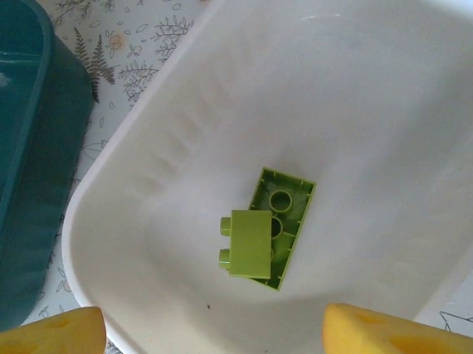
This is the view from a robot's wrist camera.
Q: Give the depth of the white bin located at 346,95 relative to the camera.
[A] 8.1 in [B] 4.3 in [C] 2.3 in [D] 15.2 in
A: A
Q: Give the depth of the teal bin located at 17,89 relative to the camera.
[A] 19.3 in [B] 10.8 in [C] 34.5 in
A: B
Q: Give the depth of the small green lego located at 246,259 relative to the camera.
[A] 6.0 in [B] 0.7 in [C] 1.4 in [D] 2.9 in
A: A
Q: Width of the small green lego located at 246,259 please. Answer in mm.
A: 19 mm
